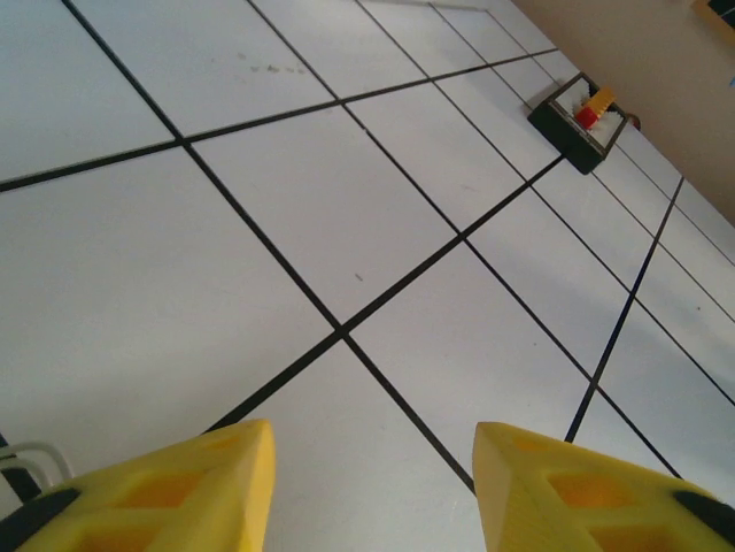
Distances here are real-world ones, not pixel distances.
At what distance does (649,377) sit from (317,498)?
0.214 meters

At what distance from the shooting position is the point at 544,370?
0.711 feet

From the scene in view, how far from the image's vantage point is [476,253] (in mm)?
239

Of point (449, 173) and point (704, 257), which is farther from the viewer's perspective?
point (704, 257)

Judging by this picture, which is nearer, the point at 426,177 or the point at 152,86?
the point at 152,86

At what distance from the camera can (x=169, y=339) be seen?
140 mm

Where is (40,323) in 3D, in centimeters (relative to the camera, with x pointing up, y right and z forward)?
(-1.3, -9.0, 12.5)

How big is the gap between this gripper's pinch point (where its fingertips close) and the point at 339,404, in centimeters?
6.4

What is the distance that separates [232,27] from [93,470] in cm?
22.0

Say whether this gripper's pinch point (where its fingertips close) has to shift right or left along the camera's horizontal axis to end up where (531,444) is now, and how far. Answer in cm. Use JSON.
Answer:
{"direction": "right", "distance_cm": 2.8}

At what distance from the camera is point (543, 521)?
0.060 metres

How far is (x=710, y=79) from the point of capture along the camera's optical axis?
0.501m

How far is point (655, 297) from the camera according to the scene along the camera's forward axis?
12.27 inches

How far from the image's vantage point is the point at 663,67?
520 millimetres

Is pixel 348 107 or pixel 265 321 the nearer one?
pixel 265 321

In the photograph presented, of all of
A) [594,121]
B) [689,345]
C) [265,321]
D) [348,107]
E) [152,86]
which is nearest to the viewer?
[265,321]

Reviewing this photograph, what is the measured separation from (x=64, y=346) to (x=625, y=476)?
0.136 metres

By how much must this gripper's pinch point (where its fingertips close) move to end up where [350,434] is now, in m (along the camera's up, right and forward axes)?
(-0.018, -0.006, 0.059)

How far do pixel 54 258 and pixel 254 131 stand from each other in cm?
10.2

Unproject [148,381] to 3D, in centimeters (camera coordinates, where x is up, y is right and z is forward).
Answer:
(-3.0, -6.3, 13.1)

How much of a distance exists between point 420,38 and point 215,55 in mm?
187

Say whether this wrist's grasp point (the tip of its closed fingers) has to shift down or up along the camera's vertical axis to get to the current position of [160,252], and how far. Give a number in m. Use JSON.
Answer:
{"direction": "up", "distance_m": 0.043}

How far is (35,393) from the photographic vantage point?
0.382 ft

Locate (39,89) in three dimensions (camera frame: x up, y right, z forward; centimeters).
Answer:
(6.9, -11.8, 16.3)

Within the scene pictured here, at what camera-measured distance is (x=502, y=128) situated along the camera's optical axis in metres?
0.334

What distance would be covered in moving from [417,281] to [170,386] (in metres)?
0.114

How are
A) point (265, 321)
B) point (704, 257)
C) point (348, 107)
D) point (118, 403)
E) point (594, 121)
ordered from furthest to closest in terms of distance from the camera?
point (704, 257) → point (594, 121) → point (348, 107) → point (265, 321) → point (118, 403)
